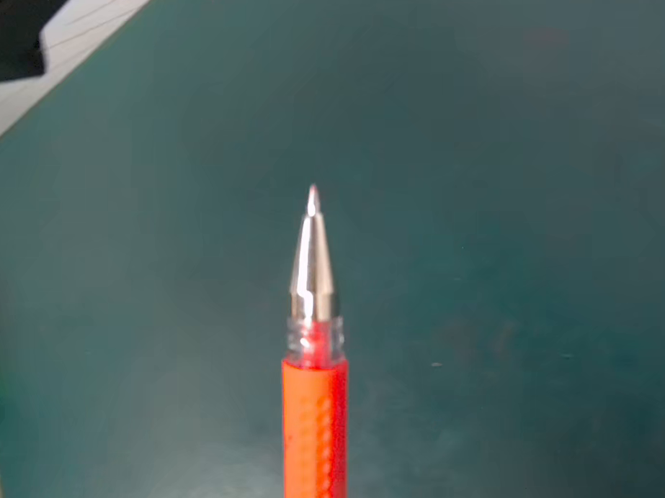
[request] I'd like the distance from the camera to pixel (208, 67).
[reply] approximately 16.9in
[request] Need the closer of the pen near (315, 388) and pixel (593, 180) to the camera.
[reply] the pen near (315, 388)
[request] Range to pixel (194, 476)?
[reply] approximately 9.4in
[request] Is pixel (114, 295) less than 5.6in out from the lens? (yes/no)
[reply] no
